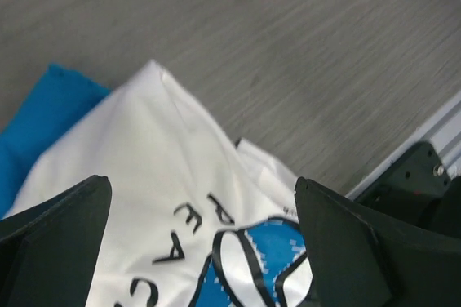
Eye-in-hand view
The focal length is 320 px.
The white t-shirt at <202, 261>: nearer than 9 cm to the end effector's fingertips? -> no
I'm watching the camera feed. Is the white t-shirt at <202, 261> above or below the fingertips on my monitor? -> below
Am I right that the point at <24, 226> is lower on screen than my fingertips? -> yes
